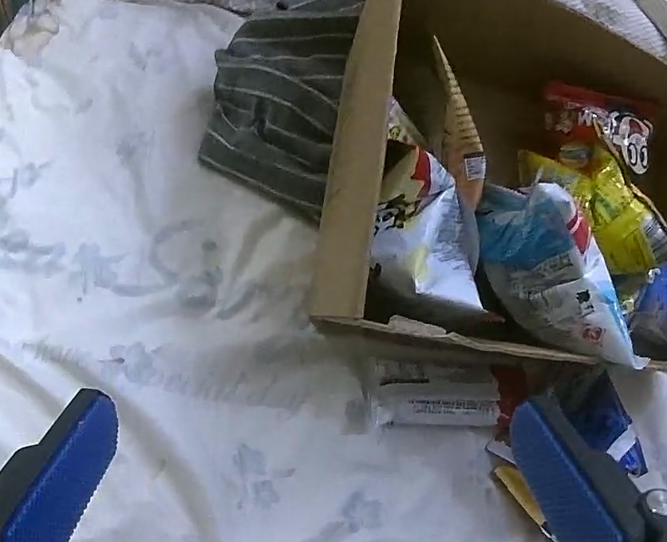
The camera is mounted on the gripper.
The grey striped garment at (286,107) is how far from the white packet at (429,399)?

~185 mm

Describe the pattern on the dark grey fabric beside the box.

Thin, light stripes

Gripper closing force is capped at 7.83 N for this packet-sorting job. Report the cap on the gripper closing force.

7.83 N

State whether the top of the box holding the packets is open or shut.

The top of the box is open.

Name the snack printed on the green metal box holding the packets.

The box is brown cardboard, not green metal.

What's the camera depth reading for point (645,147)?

Depth: 271 mm.

